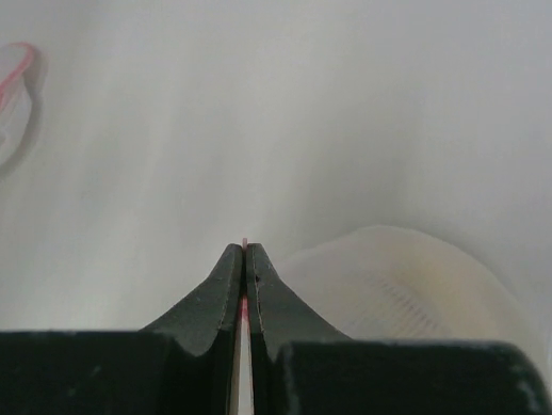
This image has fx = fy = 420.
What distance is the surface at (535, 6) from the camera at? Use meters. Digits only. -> 0.301
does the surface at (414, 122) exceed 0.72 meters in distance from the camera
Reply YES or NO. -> NO
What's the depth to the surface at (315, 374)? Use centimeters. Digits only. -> 3.3
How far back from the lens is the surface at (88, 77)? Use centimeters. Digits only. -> 48.7
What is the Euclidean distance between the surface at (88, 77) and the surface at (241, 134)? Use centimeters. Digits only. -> 24.1
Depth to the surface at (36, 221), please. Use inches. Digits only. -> 18.3
